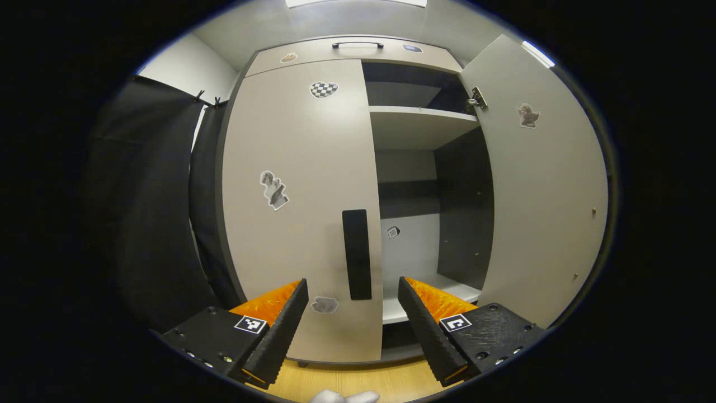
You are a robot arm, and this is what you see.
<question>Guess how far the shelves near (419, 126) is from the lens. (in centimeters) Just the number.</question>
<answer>32.0</answer>
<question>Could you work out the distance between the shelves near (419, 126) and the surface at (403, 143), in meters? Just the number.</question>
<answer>0.124</answer>
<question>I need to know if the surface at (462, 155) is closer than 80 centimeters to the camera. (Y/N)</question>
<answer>Y</answer>
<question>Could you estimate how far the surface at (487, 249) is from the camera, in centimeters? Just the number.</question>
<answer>28.4</answer>
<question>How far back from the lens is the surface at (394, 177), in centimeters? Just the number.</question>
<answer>53.1</answer>
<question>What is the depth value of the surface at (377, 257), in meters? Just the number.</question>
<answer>0.242</answer>
